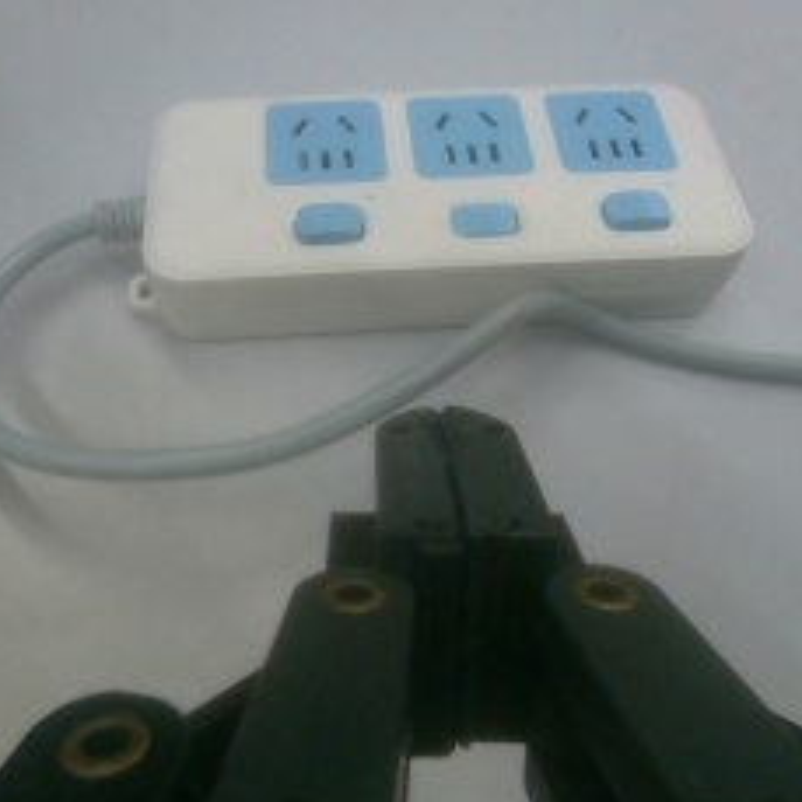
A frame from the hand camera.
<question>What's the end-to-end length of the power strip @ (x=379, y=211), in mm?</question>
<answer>Roughly 164 mm.</answer>
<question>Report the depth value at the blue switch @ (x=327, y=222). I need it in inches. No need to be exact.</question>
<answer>Roughly 8 in.</answer>
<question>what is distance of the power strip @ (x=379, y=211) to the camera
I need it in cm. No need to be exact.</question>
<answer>Roughly 21 cm.</answer>
